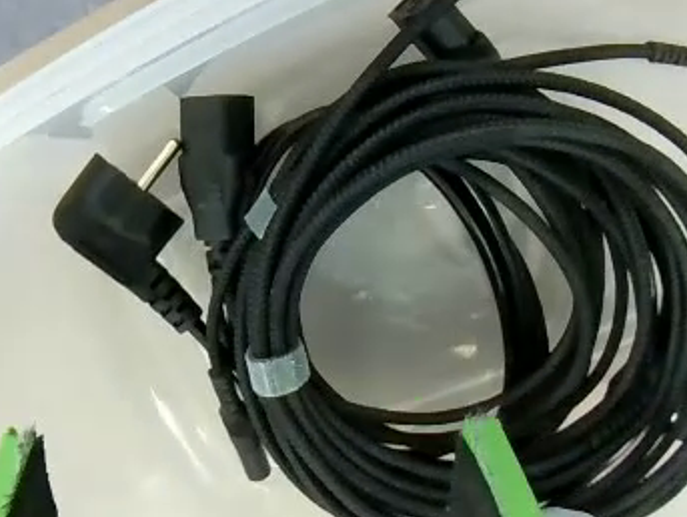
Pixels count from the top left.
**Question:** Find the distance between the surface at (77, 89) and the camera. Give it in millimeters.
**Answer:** About 142 mm

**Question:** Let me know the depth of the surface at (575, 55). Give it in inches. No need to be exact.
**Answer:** About 8 in

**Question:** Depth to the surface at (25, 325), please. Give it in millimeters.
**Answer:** About 212 mm

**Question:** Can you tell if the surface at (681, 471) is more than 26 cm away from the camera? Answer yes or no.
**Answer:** No

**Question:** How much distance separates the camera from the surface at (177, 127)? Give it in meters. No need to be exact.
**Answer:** About 0.21 m

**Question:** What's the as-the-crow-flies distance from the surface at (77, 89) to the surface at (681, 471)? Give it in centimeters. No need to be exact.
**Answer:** About 20 cm

